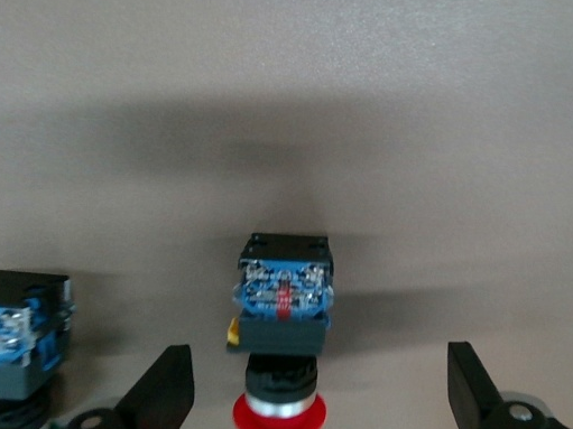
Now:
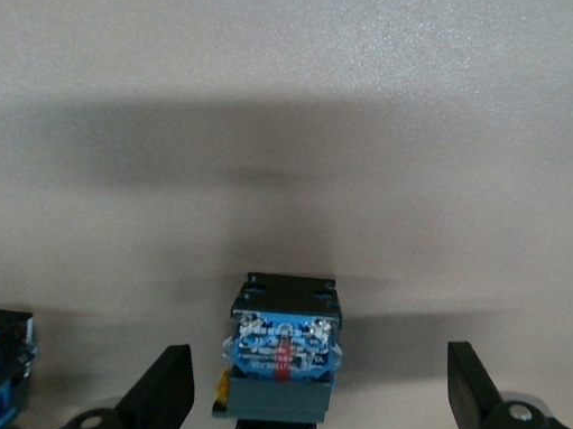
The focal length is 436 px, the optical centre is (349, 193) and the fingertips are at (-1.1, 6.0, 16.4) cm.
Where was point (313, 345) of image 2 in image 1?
[309, 288]
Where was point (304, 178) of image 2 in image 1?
[297, 148]
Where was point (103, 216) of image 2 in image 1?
[125, 189]
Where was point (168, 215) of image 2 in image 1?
[181, 186]
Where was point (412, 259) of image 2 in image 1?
[399, 220]
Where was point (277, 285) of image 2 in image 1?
[277, 240]
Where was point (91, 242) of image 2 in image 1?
[115, 212]
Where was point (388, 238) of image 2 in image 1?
[374, 199]
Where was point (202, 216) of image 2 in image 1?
[210, 186]
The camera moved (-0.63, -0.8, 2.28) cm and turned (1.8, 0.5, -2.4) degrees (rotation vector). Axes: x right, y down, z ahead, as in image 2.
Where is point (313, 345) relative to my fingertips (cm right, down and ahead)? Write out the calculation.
In image 1: (309, 288)
Lens distortion: small
With the camera's turn undone = (309, 288) rotated by (-1.8, -0.5, 2.4) degrees = (301, 301)
Disparity in y = 301 - 345 = -44 px
Pixels from centre = 301 - 193 = 108 px
Depth = (focal length · move down - pixels from centre · move ahead) / disparity = (436 · (-0.8) - 108 · 2.28) / (-44) = (-348.8 - 246.24) / (-44) = -595.04 / (-44) = 13.5 cm
Right of the camera = (x - centre x) · depth / focal length = (313 - 349) · 13.5 / 436 = -1.1 cm
Down from the camera = (y - centre y) · depth / focal length = (345 - 193) · 13.5 / 436 = 4.7 cm
Offset = (right, down, depth) - fingertips = (-1.1, 4.7, 13.5) - (-1.1, 6.0, 16.4) = (0.0, -1.3, -2.9) cm
Between the fingers? maybe
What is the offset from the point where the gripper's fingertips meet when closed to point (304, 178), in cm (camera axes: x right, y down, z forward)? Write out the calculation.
In image 1: (297, 148)
Lens distortion: small
With the camera's turn undone = (297, 148) rotated by (-1.8, -0.5, 2.4) degrees = (295, 160)
Disparity in y = 160 - 178 = -18 px
Pixels from centre = 160 - 193 = -33 px
Depth = (focal length · move down - pixels from centre · move ahead) / disparity = (436 · (-0.8) - (-33) · 2.28) / (-18) = (-348.8 - (-75.24)) / (-18) = -273.56 / (-18) = 15.2 cm
Right of the camera = (x - centre x) · depth / focal length = (304 - 349) · 15.2 / 436 = -1.6 cm
Down from the camera = (y - centre y) · depth / focal length = (178 - 193) · 15.2 / 436 = -0.5 cm
Offset = (right, down, depth) - fingertips = (-1.6, -0.5, 15.2) - (-1.1, 6.0, 16.4) = (-0.5, -6.5, -1.2) cm
Between the fingers? no
